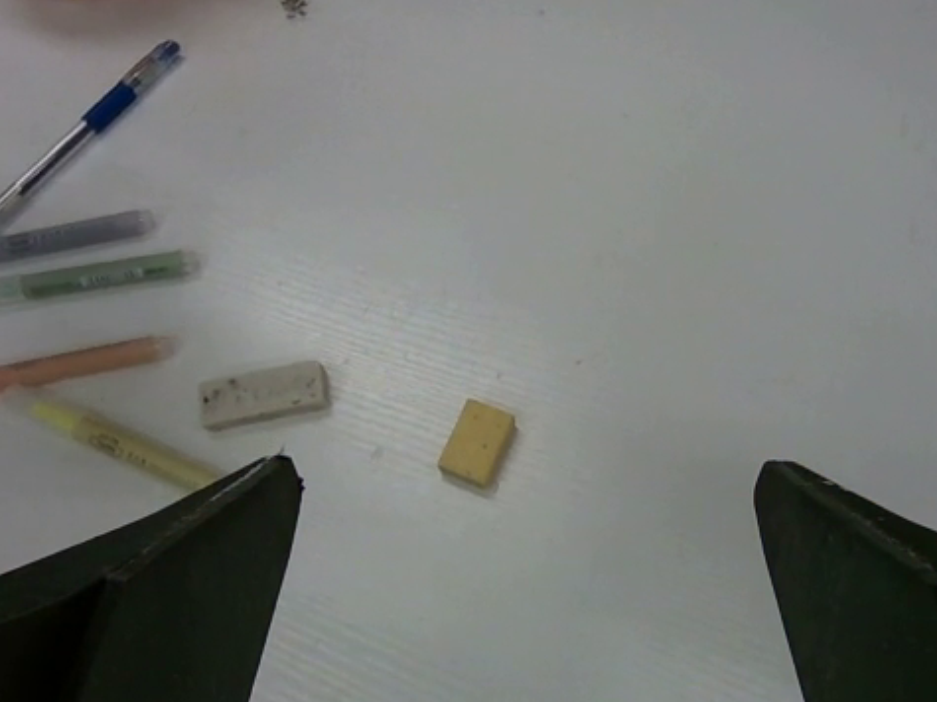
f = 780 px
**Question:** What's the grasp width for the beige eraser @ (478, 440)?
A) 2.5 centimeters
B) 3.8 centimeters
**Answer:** A

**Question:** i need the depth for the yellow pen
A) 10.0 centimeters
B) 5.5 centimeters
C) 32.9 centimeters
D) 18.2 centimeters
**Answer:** C

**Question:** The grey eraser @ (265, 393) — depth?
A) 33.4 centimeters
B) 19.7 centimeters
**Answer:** A

